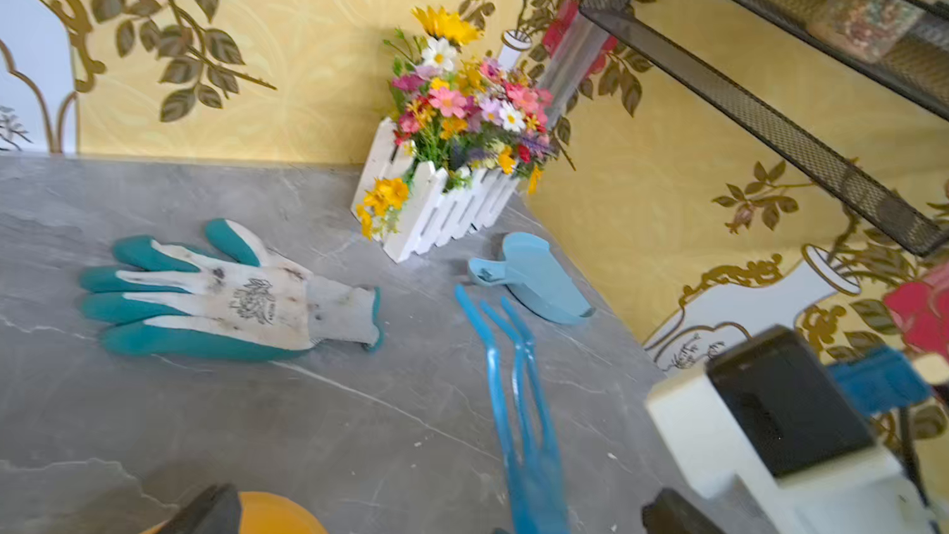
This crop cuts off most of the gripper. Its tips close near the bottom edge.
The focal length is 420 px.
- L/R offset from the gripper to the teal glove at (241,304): Left: 15 centimetres
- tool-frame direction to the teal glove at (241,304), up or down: Down
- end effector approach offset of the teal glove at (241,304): 23 centimetres
